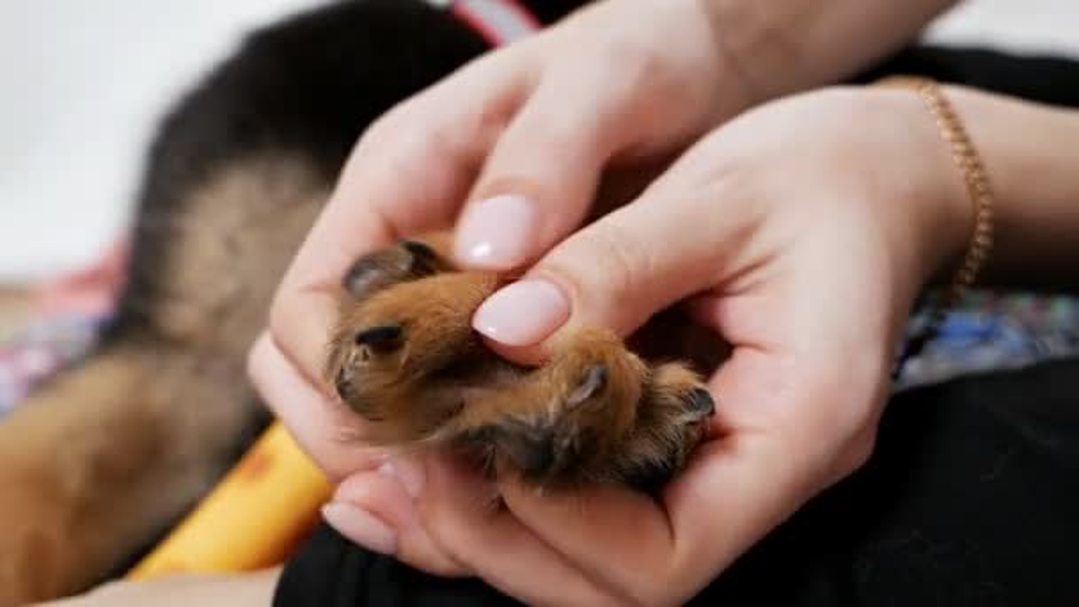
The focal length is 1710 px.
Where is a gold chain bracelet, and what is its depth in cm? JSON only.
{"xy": [978, 201], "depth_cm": 30.6}
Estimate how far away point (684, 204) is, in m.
0.268
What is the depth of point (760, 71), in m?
0.340
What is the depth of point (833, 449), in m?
0.263
